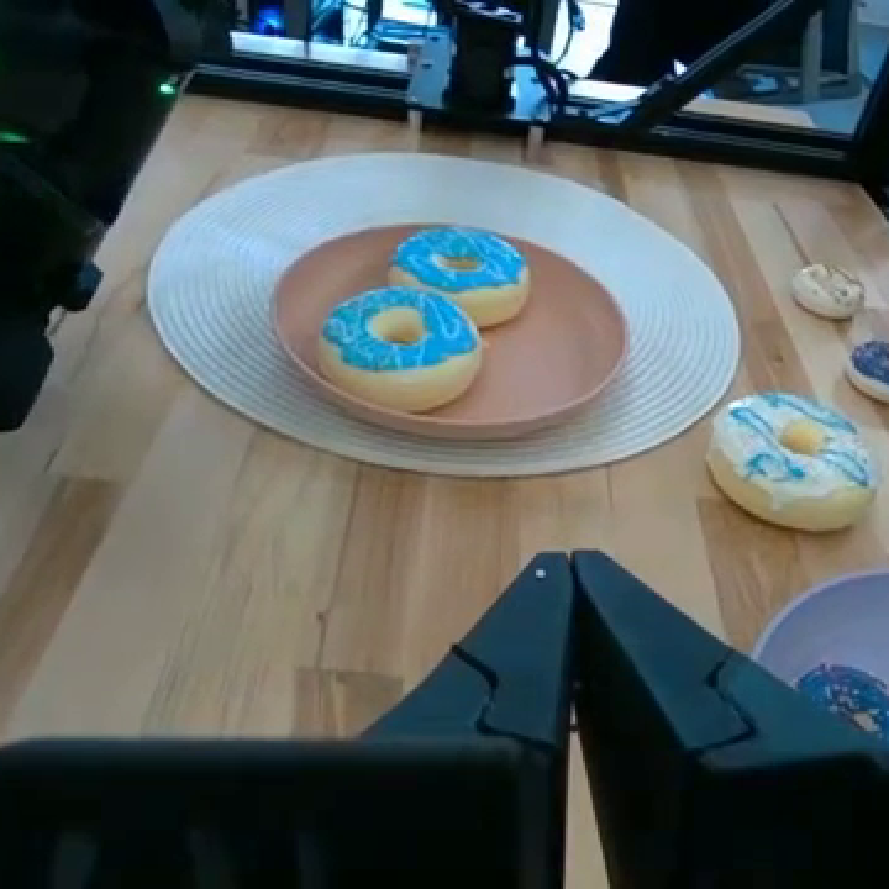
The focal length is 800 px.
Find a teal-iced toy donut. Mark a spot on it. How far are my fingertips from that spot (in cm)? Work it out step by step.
Where the fingertips would meet: at (576, 592), depth ≈ 11.0 cm
Teal-iced toy donut: at (460, 262), depth ≈ 46.9 cm
Ahead = object depth − fingertip depth = 46.9 − 11.0 = 35.9 cm
Right of the fingertips ≈ -3.4 cm
Down from the fingertips ≈ -13.0 cm
Total distance = √(ahead² + right² + down²) = √(35.9² + (-3.4)² + (-13.0)²) = 38.3 cm
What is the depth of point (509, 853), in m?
0.036
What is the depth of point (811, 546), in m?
0.378
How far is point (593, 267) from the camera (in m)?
0.553
